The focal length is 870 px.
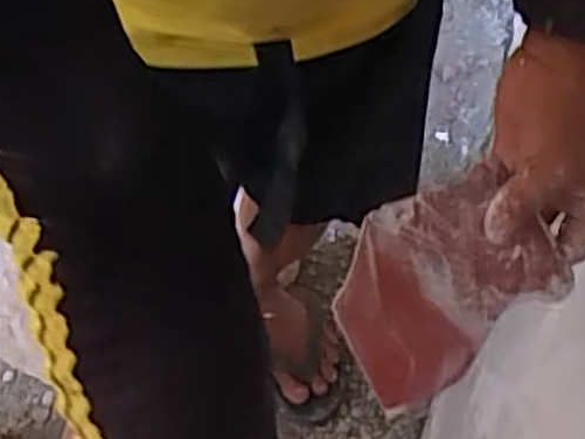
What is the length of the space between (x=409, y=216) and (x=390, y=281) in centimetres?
4.3

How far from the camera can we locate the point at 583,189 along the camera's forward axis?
0.53 metres

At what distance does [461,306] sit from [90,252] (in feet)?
0.87

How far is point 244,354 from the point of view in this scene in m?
0.41

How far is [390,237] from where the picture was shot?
56.0 cm

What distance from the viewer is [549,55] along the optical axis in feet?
1.70

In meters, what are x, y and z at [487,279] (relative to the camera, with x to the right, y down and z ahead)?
(0.121, 0.037, 0.554)

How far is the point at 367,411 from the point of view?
4.217 feet

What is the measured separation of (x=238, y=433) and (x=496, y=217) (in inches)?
9.19

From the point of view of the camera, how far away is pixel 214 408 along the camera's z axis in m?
0.40

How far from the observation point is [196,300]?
0.40 meters

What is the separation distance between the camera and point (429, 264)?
1.828 ft

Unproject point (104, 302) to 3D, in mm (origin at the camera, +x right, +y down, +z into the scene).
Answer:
(-83, 37, 380)

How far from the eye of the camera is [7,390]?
1.27 meters

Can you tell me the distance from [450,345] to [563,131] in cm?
14.7

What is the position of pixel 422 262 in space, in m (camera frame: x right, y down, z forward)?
(0.081, 0.027, 0.557)

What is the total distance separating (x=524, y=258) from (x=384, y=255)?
87mm
